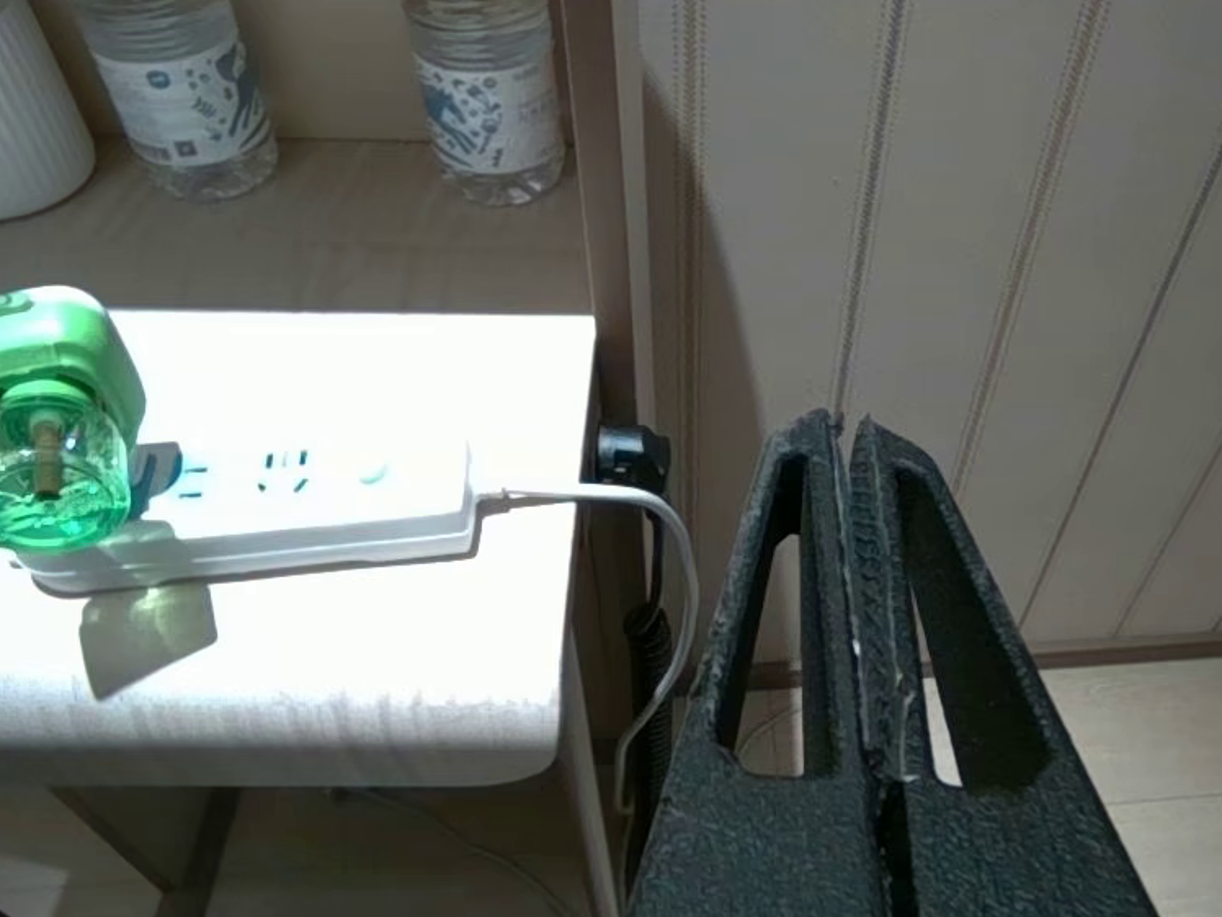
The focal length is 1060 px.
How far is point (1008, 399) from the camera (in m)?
0.876
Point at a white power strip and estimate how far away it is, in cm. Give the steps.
Position in the image: (317, 504)
Edges: (239, 447), (251, 572)
Apparent size = √((251 - 239)² + (572 - 447)²) = 126 px
Real size ≈ 5.0 cm
Distance from the camera = focal length · real size / apparent size = 1060 · 5.0 / 126 = 42.1 cm
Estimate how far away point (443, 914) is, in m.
1.052
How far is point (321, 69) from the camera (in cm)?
58.8
